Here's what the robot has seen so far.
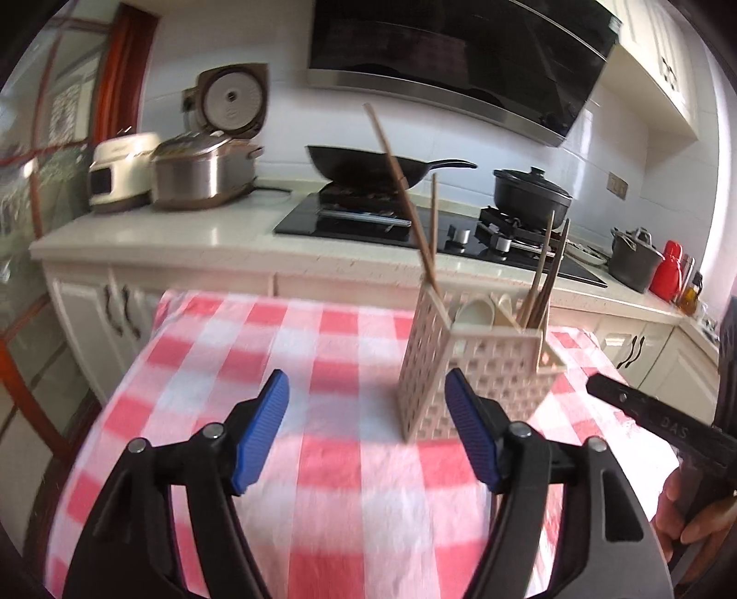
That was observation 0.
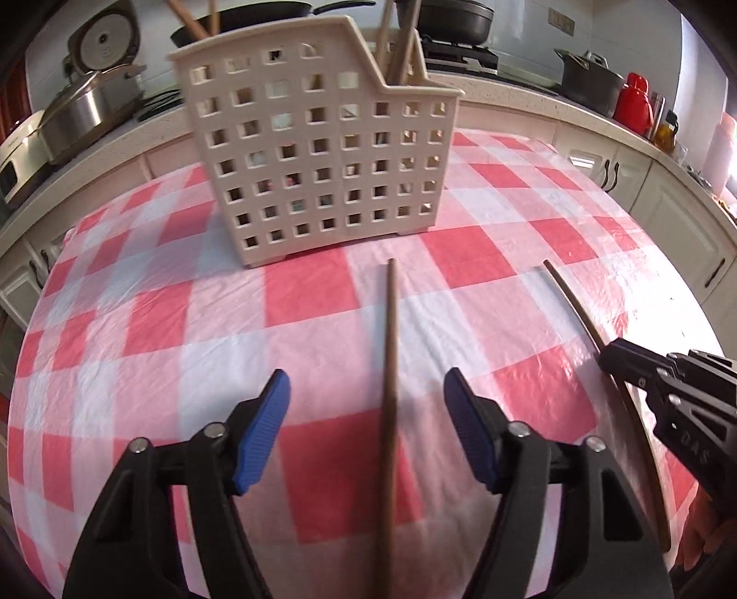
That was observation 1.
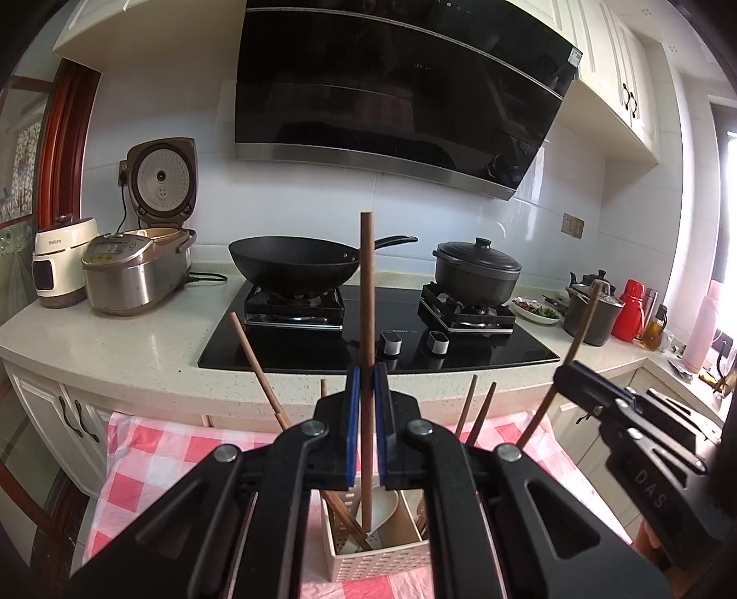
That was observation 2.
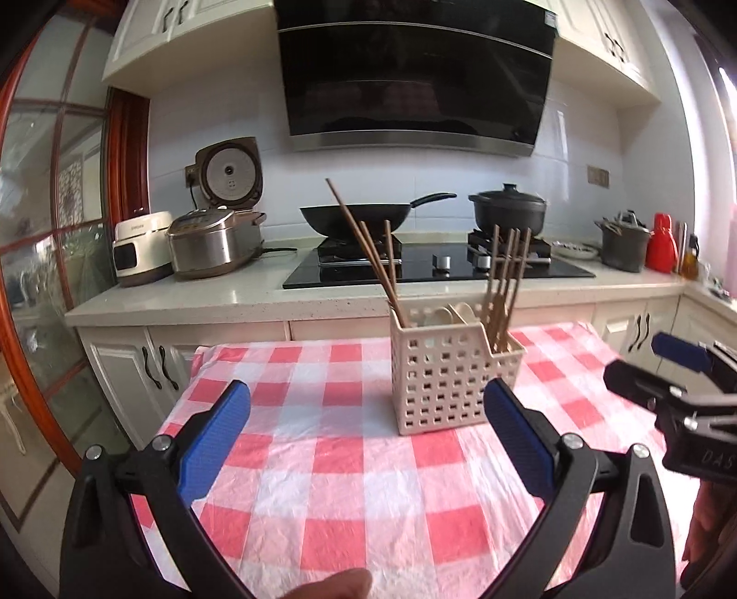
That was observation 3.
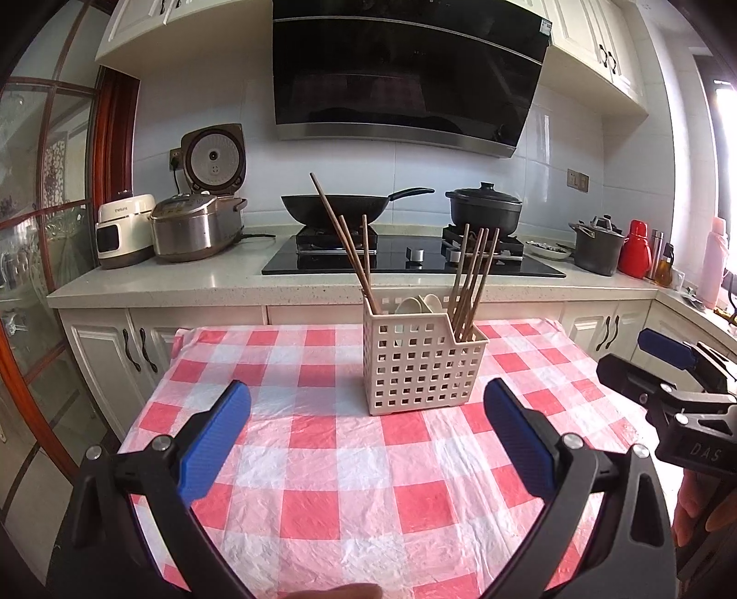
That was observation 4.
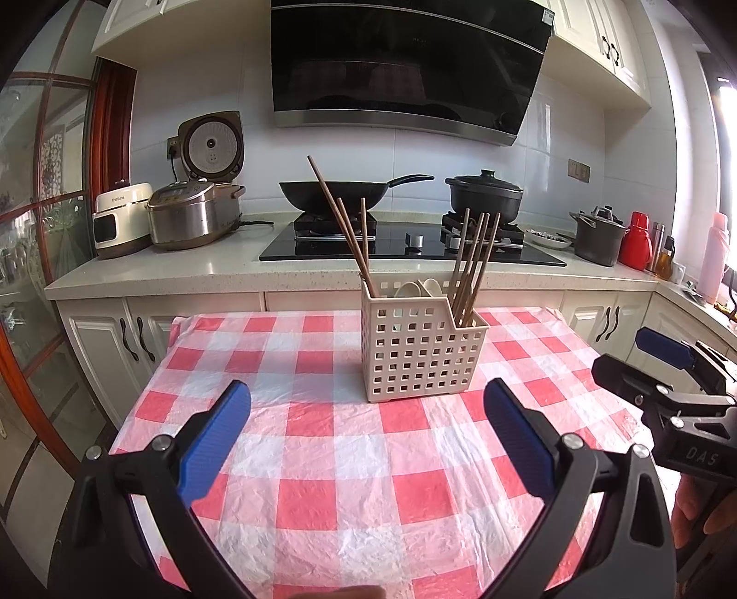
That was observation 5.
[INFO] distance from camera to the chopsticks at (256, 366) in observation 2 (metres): 0.188
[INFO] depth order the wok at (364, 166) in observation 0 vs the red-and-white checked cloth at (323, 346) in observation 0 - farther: wok
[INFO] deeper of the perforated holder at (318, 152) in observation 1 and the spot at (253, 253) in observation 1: spot at (253, 253) in observation 1
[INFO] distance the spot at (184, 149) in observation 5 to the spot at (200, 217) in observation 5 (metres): 0.395
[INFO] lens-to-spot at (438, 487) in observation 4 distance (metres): 0.244
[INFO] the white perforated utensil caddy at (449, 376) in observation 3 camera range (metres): 0.280
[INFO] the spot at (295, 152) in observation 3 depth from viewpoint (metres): 0.927
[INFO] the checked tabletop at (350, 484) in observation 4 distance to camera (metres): 0.250
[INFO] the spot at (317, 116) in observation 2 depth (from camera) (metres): 0.606
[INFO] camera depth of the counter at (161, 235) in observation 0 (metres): 0.412
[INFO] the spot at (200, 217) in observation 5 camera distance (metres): 0.654
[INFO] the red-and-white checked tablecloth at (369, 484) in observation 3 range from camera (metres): 0.248
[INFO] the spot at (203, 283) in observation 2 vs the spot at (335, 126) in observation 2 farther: spot at (203, 283) in observation 2
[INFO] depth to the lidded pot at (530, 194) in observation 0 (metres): 0.584
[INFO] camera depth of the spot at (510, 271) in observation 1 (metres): 0.181
